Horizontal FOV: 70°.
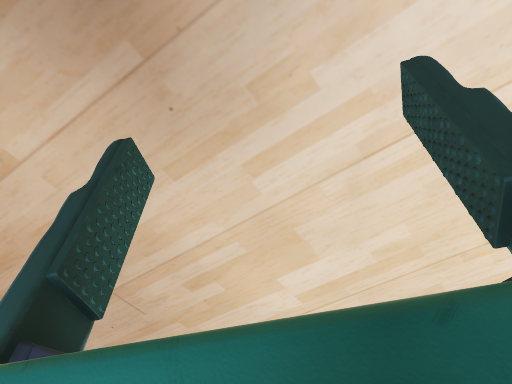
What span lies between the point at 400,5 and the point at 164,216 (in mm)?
904

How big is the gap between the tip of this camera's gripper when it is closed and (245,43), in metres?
0.806

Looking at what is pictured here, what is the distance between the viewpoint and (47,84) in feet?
3.101

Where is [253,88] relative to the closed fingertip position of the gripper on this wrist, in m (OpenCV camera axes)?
(-0.010, -0.243, 0.803)

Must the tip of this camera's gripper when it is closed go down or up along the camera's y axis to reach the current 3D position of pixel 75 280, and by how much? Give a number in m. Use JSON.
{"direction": "down", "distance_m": 0.050}

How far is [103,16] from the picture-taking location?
0.844 meters

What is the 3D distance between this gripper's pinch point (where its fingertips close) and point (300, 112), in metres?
0.872

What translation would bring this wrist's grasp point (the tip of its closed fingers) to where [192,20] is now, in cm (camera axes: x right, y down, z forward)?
(-15.1, -37.3, 70.3)

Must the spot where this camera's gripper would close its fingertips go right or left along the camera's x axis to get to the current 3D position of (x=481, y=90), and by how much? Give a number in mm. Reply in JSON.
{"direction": "right", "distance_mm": 58}

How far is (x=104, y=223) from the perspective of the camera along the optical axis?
0.117 m

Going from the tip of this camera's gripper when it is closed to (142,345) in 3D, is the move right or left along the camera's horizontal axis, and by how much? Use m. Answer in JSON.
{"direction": "left", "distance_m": 0.020}

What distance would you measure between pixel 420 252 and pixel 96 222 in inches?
54.56

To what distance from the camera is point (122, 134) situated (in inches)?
40.70

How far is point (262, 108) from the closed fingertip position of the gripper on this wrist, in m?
0.861

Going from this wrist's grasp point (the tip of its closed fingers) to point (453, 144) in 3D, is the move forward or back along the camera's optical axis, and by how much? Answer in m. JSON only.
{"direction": "back", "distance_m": 0.048}

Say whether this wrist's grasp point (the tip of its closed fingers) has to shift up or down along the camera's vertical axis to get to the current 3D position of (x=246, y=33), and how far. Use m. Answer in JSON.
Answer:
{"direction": "up", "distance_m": 0.350}

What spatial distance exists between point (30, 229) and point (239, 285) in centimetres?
77.9

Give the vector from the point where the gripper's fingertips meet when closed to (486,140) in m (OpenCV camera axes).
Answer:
(0.050, 0.014, -0.060)

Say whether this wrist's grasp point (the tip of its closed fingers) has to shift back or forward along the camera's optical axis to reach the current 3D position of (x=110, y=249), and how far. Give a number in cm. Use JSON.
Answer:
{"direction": "back", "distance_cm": 2.7}

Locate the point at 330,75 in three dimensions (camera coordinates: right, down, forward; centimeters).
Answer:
(18.9, -29.5, 92.4)
